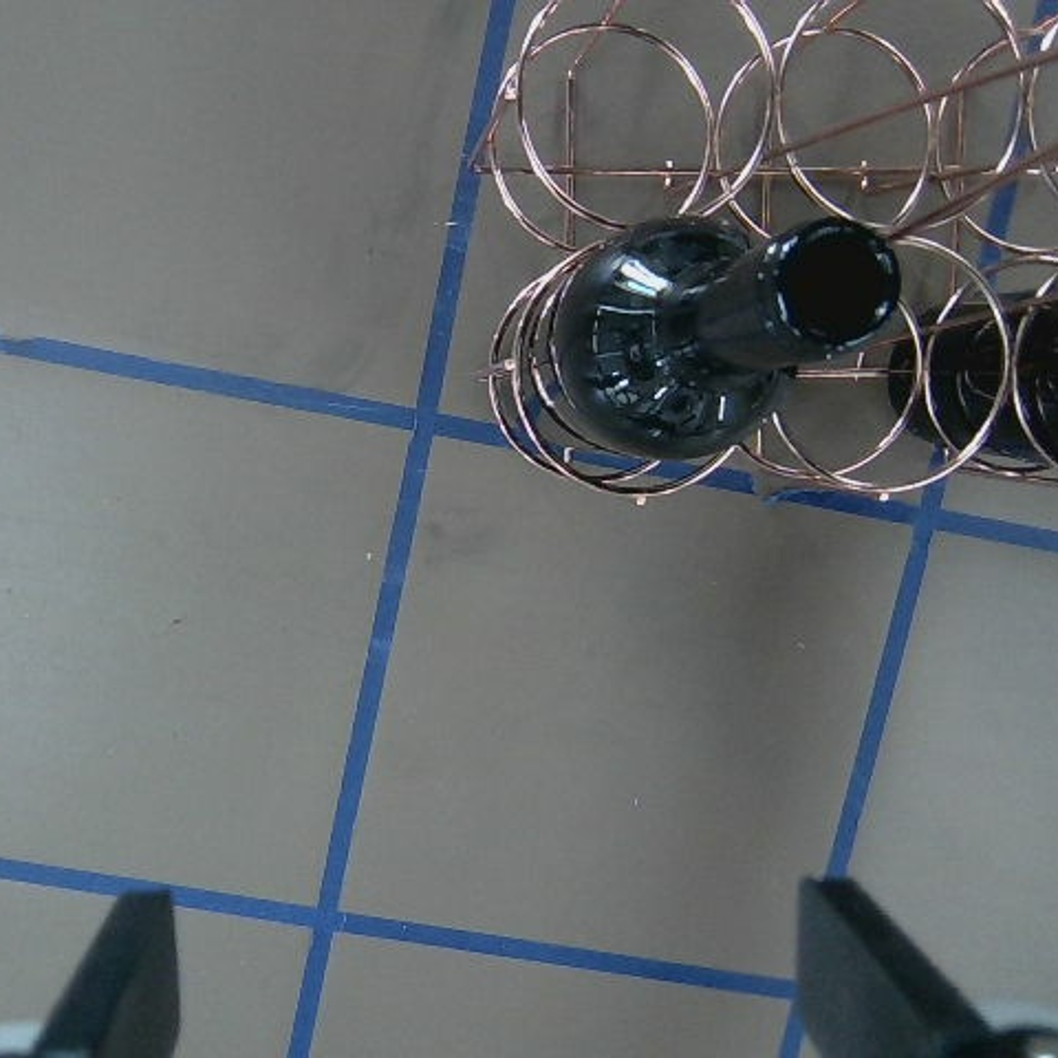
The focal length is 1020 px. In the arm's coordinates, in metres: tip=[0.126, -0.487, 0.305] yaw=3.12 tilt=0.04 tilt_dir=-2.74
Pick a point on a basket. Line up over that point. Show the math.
Basket: at (644, 113)
Going straight down, the gripper lands at: (405, 607)
Gap right in the image ≈ 0.108 m
Gap up in the image ≈ 0.215 m
Image right, in the arm's axes = (cos(yaw), sin(yaw)) = (cos(3.12), sin(3.12)) = (-1.000, 0.022)
Image up, in the arm's axes = (-sin(yaw), cos(yaw)) = (-0.022, -1.000)
Move = gap right × image right + gap up × image up = 0.108 × (-1.000, 0.022) + 0.215 × (-0.022, -1.000) = (-0.113, -0.213) m
Target = tip + move = (0.126, -0.487) + (-0.113, -0.213) = (0.013, -0.700) m
Length of the move = √((-0.113)² + (-0.213)²) = 0.241 m
Lined up before moving (within 0.02 m)? 0.241 ≥ 0.02, so no
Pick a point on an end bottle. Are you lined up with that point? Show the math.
End bottle: at (686, 329)
Going straight down, the gripper lands at: (405, 607)
Gap right in the image ≈ 0.068 m
Gap up in the image ≈ 0.101 m
Image right, in the arm's axes = (cos(yaw), sin(yaw)) = (cos(3.12), sin(3.12)) = (-1.000, 0.022)
Image up, in the arm's axes = (-sin(yaw), cos(yaw)) = (-0.022, -1.000)
Move = gap right × image right + gap up × image up = 0.068 × (-1.000, 0.022) + 0.101 × (-0.022, -1.000) = (-0.070, -0.100) m
Target = tip + move = (0.126, -0.487) + (-0.070, -0.100) = (0.056, -0.587) m
Length of the move = √((-0.070)² + (-0.100)²) = 0.122 m
Lined up (within 0.02 m)? 0.122 ≥ 0.02, so no
